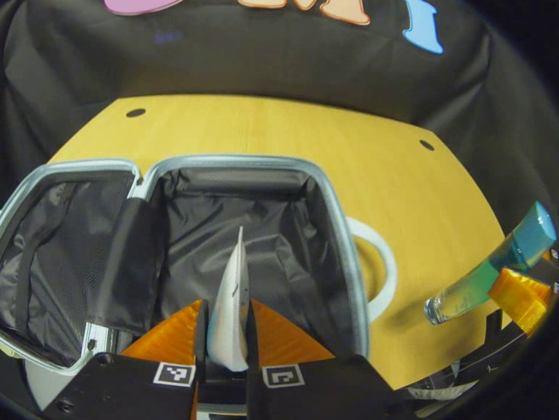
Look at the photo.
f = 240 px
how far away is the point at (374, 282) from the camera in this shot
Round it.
It's about 28 centimeters away.
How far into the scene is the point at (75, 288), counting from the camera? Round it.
About 17 centimeters.
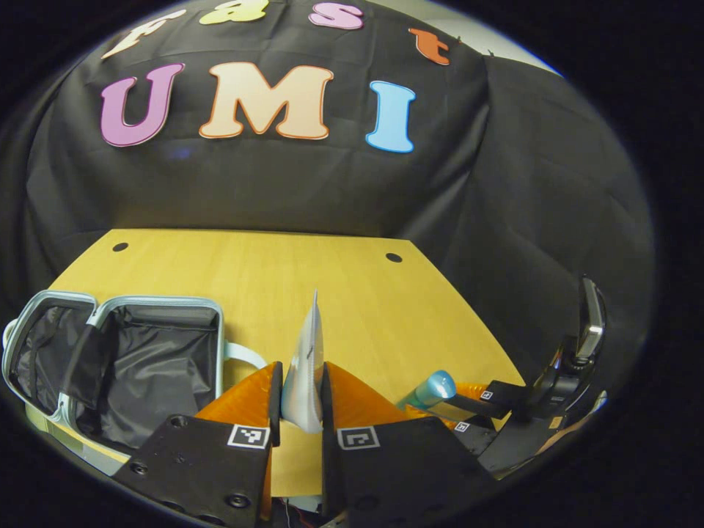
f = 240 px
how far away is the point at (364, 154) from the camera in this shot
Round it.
It's about 63 centimeters away.
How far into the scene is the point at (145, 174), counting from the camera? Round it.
About 42 centimeters.
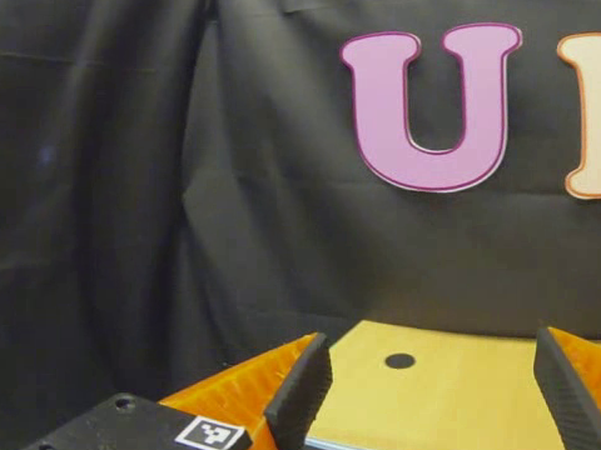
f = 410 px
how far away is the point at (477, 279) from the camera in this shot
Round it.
It's about 62 centimeters away.
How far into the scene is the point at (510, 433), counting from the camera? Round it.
About 41 centimeters.
